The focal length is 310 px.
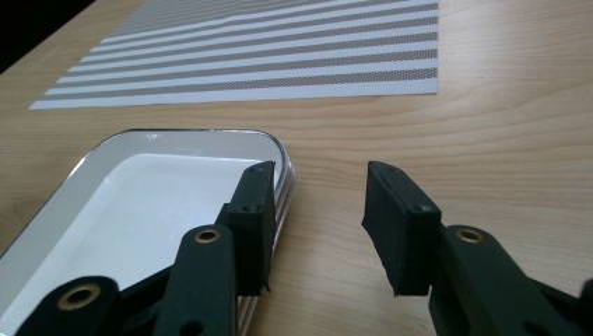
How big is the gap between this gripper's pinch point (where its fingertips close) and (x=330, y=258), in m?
0.051

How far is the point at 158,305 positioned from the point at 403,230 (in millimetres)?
56

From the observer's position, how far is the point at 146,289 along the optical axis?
0.064 metres

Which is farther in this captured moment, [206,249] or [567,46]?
[567,46]

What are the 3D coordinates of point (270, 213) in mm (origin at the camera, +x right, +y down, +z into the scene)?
(-7, 13, 86)

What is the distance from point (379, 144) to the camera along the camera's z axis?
0.594 feet

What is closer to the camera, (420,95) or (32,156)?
(420,95)

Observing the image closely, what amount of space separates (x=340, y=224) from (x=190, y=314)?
11.5cm

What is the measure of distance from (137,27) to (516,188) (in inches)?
19.23

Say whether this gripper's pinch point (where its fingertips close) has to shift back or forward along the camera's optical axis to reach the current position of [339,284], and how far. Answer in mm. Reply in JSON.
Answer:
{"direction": "forward", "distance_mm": 26}

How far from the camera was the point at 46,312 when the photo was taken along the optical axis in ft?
0.166

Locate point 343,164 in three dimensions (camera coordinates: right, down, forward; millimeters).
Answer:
(28, -2, 179)

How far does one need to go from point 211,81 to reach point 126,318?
25.0cm

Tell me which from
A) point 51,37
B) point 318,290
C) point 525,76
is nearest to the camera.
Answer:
point 318,290

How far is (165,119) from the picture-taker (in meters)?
0.264

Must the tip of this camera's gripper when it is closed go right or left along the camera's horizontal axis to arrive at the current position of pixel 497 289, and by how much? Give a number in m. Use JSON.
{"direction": "right", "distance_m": 0.027}

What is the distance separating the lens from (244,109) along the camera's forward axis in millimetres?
240

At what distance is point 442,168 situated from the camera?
0.159 meters

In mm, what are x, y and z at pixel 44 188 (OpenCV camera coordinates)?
(-212, 17, 254)

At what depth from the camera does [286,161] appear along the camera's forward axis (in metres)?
0.146

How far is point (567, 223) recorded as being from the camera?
12.7 centimetres

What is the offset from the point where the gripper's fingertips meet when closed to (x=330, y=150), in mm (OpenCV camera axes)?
(13, -17, 77)

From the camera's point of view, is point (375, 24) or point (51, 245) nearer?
point (51, 245)

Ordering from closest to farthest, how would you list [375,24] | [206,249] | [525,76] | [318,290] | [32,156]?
1. [206,249]
2. [318,290]
3. [525,76]
4. [375,24]
5. [32,156]

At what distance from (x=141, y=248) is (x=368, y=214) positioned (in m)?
0.136

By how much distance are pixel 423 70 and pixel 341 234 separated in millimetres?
132

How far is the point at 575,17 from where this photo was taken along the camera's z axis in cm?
19.9
